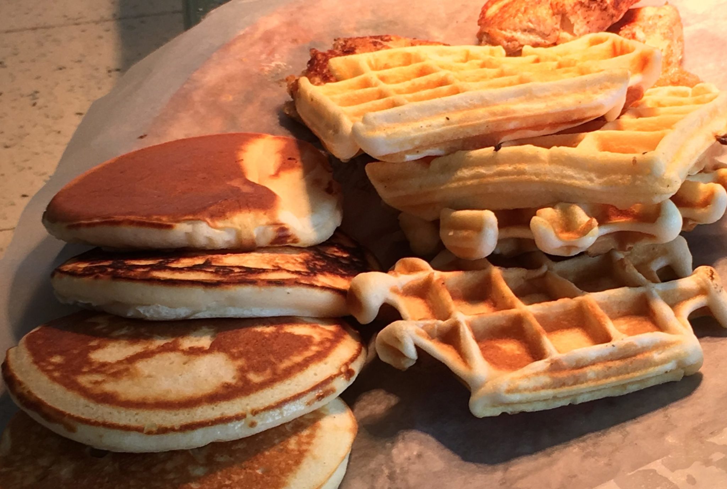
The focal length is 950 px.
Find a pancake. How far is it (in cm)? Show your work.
Position in the image: (217, 282)
Edge pixels: (53, 287), (376, 267)
Size in pixels = √((376 − 53)² + (287 − 267)²) = 324 px
Actual size ≈ 9.7 cm
Distance = focal length × actual size / size in pixels = 950 × 9.7 / 324 = 28.4 cm
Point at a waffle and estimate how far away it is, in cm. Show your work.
Position in the image: (469, 94)
Edge pixels: (300, 114), (658, 70)
Size in pixels = √((658 − 300)² + (114 − 70)²) = 361 px
Actual size ≈ 11.8 cm
Distance = focal length × actual size / size in pixels = 950 × 11.8 / 361 = 31.1 cm
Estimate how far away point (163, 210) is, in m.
0.30
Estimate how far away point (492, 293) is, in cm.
30.7
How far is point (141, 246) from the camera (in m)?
0.30
